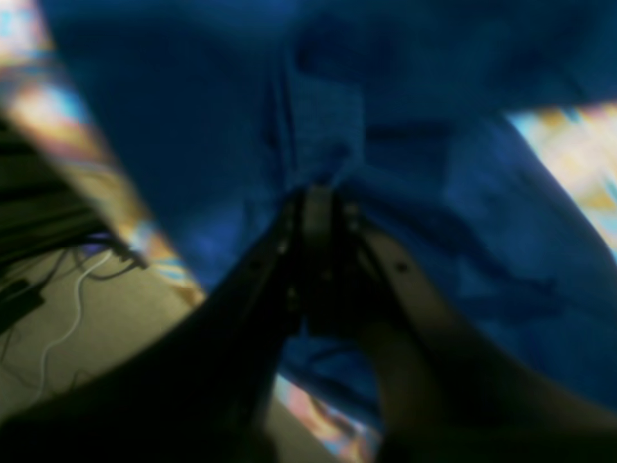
Pixel <130, 332> lies at roughly 34 inches from the camera.
The distance separating pixel <580, 75> and pixel <108, 66> is roughly 8 inches.
Pixel <50, 60> appears at a camera distance of 6 inches.
From where the picture was taken, pixel <580, 75> is about 6 inches away.
The camera is separated from pixel <108, 66> by 6 inches.
In this image, the depth of pixel <102, 166> is roughly 6 inches.
In camera coordinates, pixel <590, 93> has a depth of 6 inches.
Along the camera's viewing axis, pixel <608, 67> is 6 inches out.
